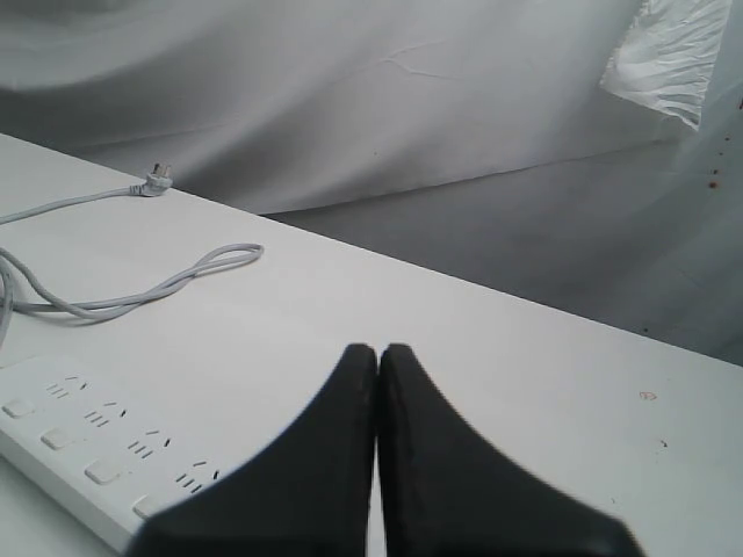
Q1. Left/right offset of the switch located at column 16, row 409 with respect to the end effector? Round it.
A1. Left: 9 inches

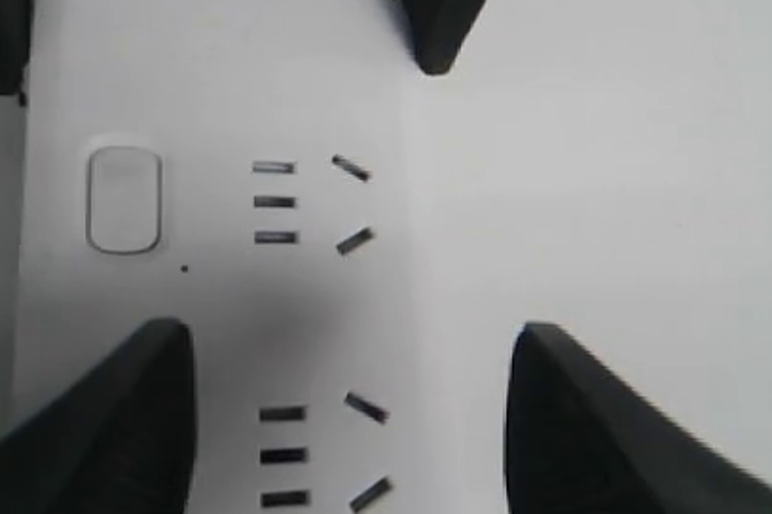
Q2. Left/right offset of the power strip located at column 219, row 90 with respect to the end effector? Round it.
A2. Left: 1 inch

